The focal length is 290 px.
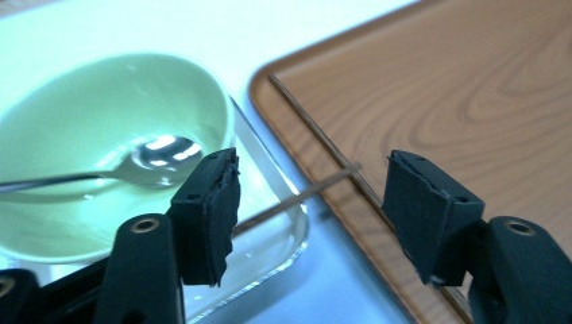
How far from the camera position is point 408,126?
213mm

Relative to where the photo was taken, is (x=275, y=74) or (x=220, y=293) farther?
(x=275, y=74)

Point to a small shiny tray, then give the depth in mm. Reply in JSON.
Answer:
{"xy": [279, 240], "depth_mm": 172}

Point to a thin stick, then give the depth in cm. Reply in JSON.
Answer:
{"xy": [304, 193], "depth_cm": 17.6}

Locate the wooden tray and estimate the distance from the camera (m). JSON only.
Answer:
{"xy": [459, 95], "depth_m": 0.227}

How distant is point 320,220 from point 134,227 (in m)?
0.128

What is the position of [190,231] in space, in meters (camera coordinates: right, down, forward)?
(-0.024, 0.017, 0.073)

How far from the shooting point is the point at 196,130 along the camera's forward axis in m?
0.194

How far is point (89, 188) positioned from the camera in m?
0.178

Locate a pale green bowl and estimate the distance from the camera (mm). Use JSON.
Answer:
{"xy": [100, 127], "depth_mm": 181}

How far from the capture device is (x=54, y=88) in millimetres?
160

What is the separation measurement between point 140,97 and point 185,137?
0.036 meters

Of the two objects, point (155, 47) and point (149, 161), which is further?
point (155, 47)

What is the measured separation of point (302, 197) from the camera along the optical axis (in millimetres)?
175

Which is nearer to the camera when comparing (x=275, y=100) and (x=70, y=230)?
(x=70, y=230)

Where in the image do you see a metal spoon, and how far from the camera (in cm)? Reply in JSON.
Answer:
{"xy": [159, 154], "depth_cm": 17.8}

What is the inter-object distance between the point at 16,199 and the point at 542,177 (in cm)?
30.1

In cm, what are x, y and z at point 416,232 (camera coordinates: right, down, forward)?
(3.8, 2.0, 8.5)

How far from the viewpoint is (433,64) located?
248 millimetres

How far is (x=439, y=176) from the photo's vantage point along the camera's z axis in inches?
3.29

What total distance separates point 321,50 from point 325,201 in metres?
0.145

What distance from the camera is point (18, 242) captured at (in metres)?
0.118
